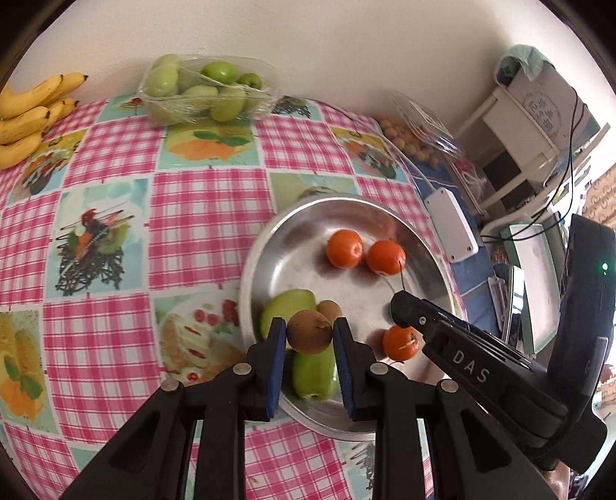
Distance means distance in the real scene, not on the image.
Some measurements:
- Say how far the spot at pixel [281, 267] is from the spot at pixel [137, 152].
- Approximately 21.3 centimetres
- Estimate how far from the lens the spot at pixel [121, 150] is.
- Approximately 18.6 centimetres
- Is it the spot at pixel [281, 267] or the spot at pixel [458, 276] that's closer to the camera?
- The spot at pixel [281, 267]
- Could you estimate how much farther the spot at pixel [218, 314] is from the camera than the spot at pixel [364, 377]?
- Approximately 10.5 centimetres
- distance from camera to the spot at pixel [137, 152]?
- Approximately 19.4 centimetres
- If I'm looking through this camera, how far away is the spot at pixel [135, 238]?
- Approximately 16.9 centimetres
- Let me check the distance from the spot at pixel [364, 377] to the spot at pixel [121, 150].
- Approximately 31.2 centimetres
